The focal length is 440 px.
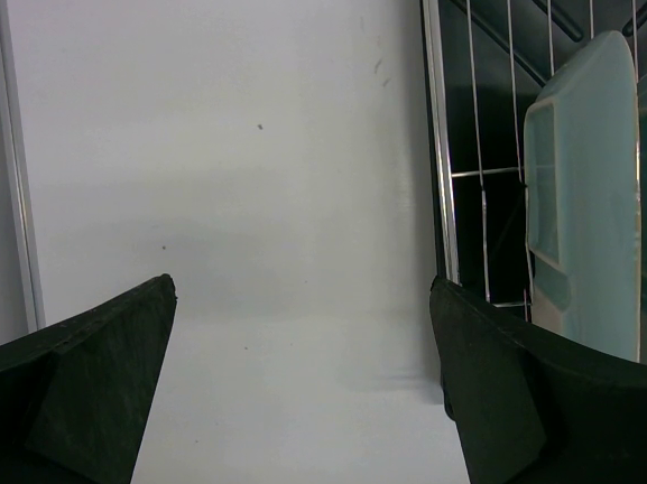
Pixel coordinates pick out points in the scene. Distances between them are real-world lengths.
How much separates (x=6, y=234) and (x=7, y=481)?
475 mm

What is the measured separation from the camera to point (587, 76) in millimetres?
221

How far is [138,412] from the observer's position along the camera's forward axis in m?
0.12

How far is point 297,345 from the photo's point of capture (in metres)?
0.43

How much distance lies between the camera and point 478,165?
0.37 metres

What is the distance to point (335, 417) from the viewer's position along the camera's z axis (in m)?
0.43

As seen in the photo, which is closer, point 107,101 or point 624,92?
point 624,92

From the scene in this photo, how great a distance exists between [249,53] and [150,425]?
1.257 feet

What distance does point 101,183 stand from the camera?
42.7 cm

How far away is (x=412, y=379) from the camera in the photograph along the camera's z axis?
16.67 inches

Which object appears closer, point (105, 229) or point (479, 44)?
point (479, 44)

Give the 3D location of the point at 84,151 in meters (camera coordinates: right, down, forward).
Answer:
(-0.234, -0.088, 0.425)

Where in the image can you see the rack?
(441,166)

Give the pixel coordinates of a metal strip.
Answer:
(9, 145)

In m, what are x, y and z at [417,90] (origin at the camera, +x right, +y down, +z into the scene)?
(0.085, -0.137, 0.393)

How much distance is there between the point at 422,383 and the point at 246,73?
1.107 ft

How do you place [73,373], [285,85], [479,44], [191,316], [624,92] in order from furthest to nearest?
[191,316]
[285,85]
[479,44]
[624,92]
[73,373]

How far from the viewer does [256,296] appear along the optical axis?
0.43 meters

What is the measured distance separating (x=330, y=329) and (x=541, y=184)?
232 millimetres
